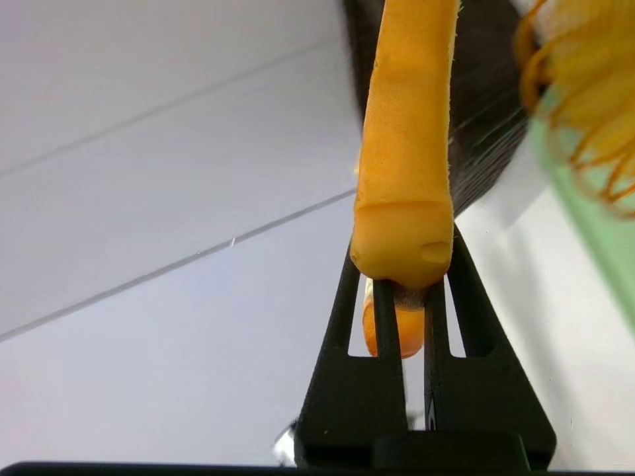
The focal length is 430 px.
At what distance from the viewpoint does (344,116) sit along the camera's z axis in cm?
56.3

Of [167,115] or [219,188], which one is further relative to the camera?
[219,188]

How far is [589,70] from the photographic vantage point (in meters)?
0.199

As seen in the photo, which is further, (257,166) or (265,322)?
(265,322)

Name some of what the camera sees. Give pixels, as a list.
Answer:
- bread (406, 133)

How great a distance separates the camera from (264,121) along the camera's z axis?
1.687ft

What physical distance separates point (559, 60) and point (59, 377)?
92.7cm

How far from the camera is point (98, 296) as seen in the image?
33.54 inches

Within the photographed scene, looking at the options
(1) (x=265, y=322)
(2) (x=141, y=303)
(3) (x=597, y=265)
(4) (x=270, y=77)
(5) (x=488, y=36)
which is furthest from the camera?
(2) (x=141, y=303)

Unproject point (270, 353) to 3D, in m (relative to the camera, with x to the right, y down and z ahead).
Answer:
(-0.080, 0.203, 0.765)

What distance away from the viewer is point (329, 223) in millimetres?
793

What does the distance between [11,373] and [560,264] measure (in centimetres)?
95.2

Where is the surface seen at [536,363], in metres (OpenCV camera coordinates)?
(0.306, 0.176, 0.570)

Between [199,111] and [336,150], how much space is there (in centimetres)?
23.8

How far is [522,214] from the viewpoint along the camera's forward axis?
426 millimetres

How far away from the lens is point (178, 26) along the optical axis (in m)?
0.352

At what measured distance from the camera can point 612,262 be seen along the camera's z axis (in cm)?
29.3

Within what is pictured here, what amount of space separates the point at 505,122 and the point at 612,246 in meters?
0.119
